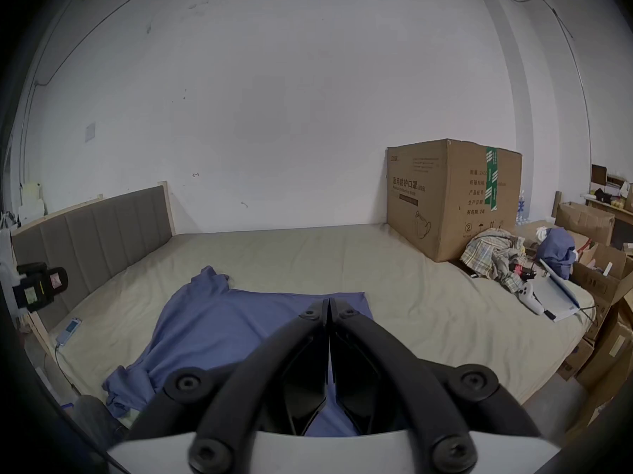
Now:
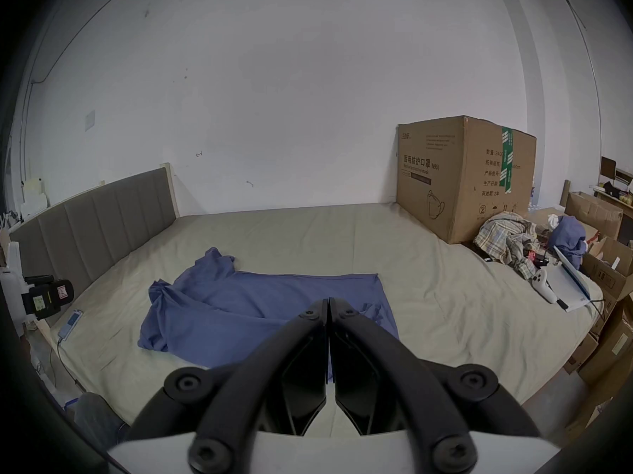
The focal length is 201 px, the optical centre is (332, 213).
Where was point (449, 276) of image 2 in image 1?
[434, 293]
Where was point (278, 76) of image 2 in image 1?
[272, 100]
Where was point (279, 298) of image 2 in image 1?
[271, 315]
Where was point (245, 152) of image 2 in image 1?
[240, 173]
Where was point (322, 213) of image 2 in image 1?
[314, 234]
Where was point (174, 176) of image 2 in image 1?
[171, 194]
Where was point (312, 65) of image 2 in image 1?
[304, 90]
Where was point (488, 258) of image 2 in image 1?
[474, 274]
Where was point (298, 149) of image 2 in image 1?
[291, 172]
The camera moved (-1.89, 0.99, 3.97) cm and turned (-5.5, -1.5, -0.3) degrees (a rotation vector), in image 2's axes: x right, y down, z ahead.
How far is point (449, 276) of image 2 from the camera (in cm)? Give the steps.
In image 1: (434, 293)
Lens distortion: too large to triangulate
Depth by eye: about 52.7 cm
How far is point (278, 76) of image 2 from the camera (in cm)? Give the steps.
In image 1: (272, 100)
Lens distortion: too large to triangulate
Depth by eye: about 96.7 cm
